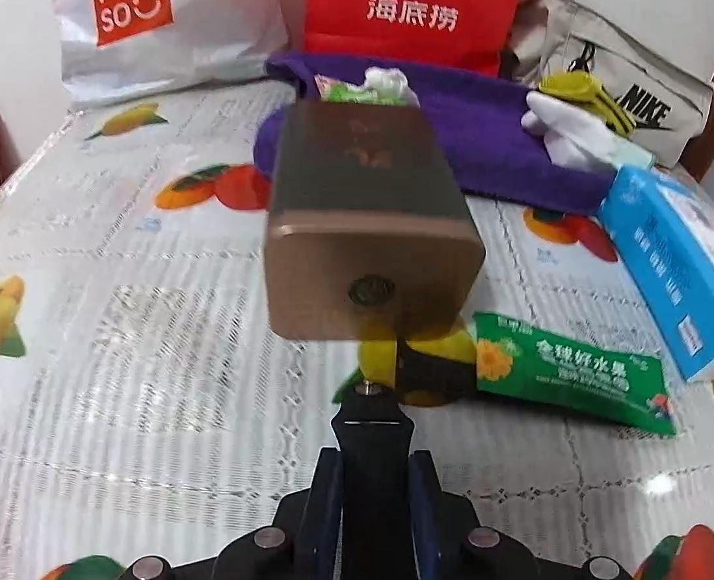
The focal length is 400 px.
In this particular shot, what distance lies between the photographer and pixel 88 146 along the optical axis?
0.28 m

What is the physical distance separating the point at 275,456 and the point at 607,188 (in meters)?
0.29

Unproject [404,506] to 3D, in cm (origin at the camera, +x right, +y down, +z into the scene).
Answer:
(1.3, 6.1, 10.1)

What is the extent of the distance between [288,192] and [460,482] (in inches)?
4.97

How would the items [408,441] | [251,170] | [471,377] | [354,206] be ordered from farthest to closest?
[251,170] > [471,377] > [354,206] > [408,441]

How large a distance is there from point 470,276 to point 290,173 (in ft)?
0.26

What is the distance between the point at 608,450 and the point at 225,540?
0.559ft

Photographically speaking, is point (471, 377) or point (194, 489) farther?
point (471, 377)

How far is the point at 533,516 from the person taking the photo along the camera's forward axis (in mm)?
127

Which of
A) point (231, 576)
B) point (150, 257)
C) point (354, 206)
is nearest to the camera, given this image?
point (231, 576)

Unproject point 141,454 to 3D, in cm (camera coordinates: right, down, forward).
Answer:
(-8.4, 5.9, 12.8)

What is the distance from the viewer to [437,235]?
0.14m

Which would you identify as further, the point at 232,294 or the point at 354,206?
the point at 232,294

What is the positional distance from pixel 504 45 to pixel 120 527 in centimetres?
53.3

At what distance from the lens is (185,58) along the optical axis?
1.055 ft

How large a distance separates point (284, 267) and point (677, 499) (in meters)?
0.22

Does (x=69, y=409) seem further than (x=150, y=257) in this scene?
No

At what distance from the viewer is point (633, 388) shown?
16.7 centimetres

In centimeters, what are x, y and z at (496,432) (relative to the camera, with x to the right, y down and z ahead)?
(5.8, 5.8, 15.2)

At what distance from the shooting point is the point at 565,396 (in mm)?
156

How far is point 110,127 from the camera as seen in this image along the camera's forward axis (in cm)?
30.8

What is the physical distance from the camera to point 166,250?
20.2 centimetres

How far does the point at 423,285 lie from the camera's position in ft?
0.50
